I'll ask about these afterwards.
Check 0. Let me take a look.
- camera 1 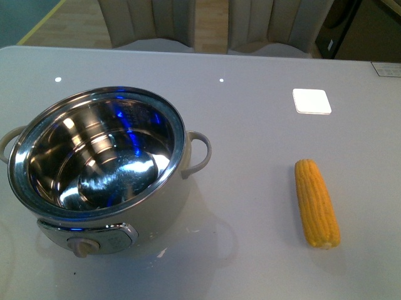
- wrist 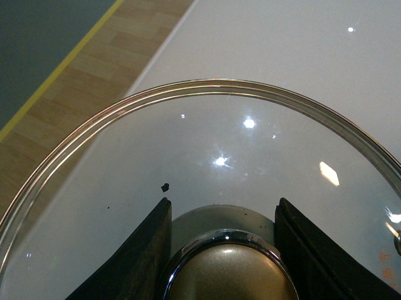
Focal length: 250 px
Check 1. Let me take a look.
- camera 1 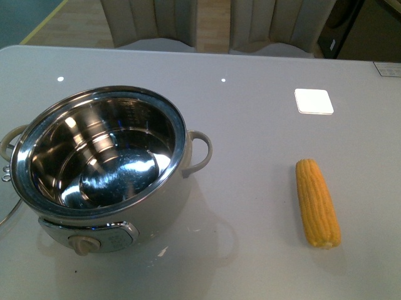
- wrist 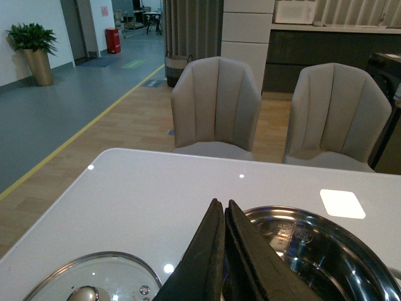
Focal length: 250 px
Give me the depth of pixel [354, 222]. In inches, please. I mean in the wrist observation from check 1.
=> 22.7
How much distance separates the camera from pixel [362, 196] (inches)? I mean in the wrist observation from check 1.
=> 25.8
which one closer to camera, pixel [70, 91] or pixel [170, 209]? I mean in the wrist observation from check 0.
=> pixel [170, 209]
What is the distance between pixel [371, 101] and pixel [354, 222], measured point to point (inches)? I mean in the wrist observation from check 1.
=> 32.1
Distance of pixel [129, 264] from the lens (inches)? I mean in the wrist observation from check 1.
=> 18.5
